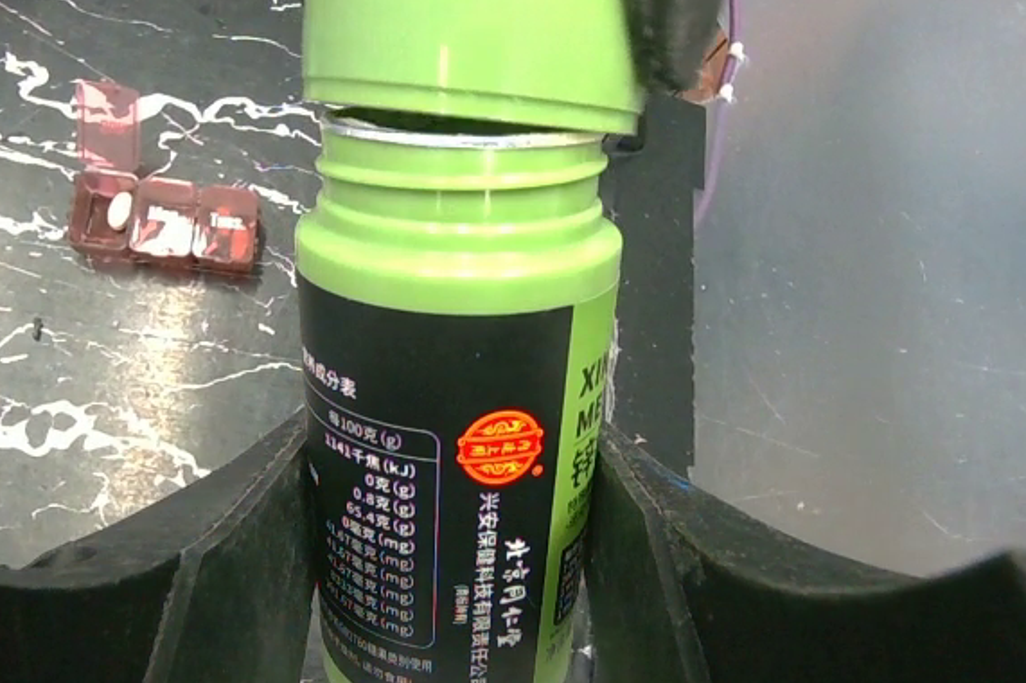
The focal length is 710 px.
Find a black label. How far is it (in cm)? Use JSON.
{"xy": [433, 410], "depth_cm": 9.2}
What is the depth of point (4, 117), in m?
0.35
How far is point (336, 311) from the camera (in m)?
0.09
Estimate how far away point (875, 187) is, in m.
0.50
